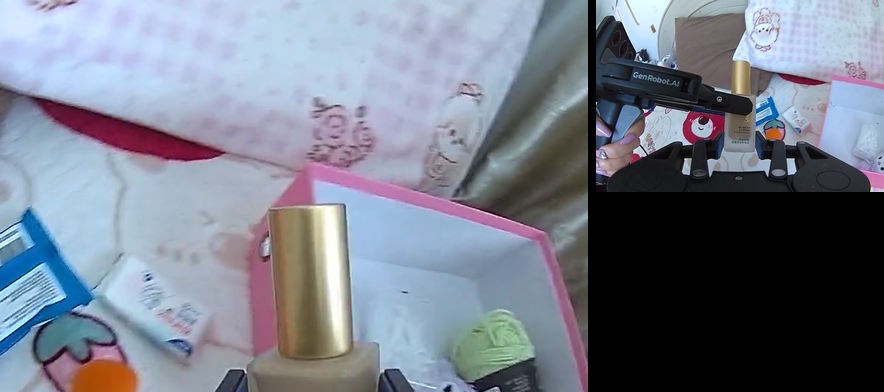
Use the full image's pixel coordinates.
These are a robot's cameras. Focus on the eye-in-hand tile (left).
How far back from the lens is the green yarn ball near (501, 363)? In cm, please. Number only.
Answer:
45
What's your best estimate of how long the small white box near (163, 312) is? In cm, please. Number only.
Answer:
8
